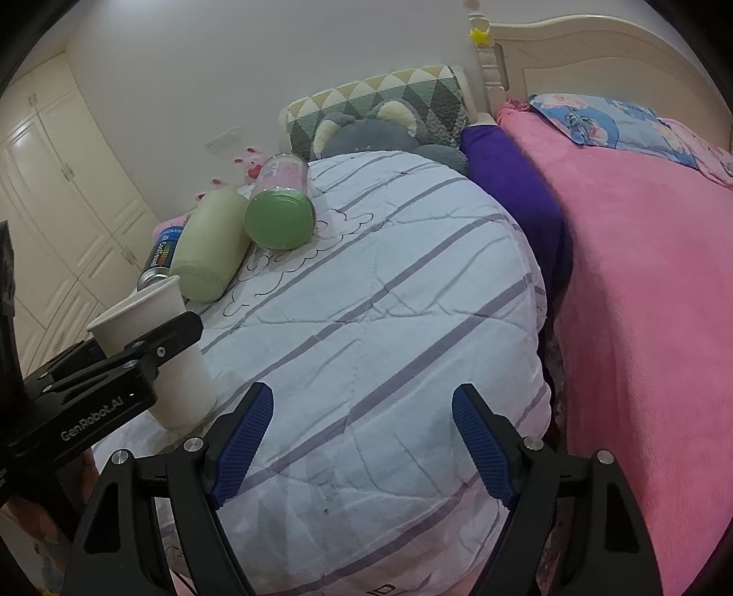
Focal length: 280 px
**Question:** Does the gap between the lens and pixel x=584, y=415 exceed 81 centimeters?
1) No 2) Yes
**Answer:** 1

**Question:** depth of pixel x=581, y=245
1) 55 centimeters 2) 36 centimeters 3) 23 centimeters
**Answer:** 2

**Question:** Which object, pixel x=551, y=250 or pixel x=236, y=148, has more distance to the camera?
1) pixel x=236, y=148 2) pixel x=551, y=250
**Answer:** 1

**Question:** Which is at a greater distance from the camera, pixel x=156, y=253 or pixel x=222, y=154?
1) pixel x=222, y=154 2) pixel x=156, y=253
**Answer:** 1

